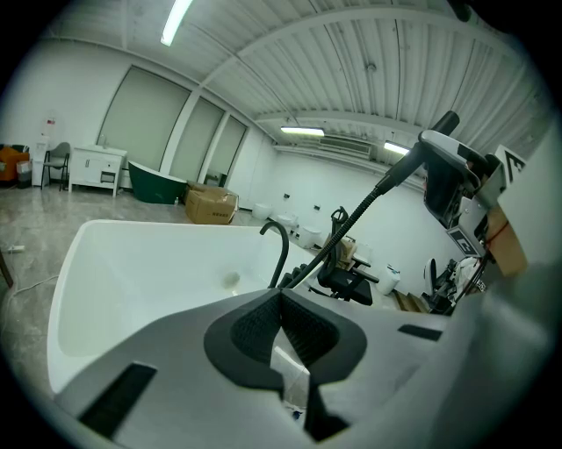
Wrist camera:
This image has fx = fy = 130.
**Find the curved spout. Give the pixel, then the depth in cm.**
(284, 245), 47 centimetres

